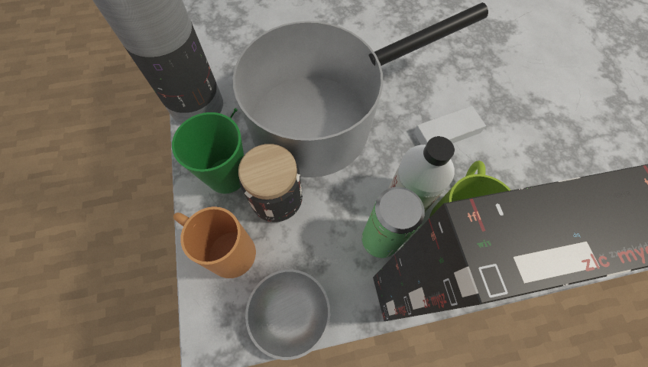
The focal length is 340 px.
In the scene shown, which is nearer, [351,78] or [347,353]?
[351,78]

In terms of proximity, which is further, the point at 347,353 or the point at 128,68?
the point at 128,68

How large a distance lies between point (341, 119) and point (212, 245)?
27.9 centimetres

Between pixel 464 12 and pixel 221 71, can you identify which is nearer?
pixel 464 12

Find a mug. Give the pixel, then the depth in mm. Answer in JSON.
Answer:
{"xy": [216, 241], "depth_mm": 478}

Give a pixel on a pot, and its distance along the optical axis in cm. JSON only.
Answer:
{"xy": [322, 87], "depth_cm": 58.7}

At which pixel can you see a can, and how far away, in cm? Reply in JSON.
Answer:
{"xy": [392, 221], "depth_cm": 35.8}

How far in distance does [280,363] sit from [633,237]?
1.239 m

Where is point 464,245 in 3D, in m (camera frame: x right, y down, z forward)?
(0.078, 0.034, 0.189)

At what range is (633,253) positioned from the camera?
18.9cm

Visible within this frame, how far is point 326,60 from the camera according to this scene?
556mm

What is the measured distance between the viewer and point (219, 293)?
0.454 metres

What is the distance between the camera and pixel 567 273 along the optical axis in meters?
0.184

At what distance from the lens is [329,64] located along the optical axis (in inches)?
22.16

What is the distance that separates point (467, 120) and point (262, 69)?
33.2 centimetres

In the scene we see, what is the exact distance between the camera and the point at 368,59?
1.610ft

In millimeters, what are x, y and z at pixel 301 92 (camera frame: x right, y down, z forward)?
(-38, -154, 582)

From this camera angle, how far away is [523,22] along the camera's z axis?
66.1cm

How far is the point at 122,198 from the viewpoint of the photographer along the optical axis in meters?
1.462

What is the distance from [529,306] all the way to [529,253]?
54.11 inches

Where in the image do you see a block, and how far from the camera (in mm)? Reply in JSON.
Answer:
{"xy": [451, 126], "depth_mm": 538}
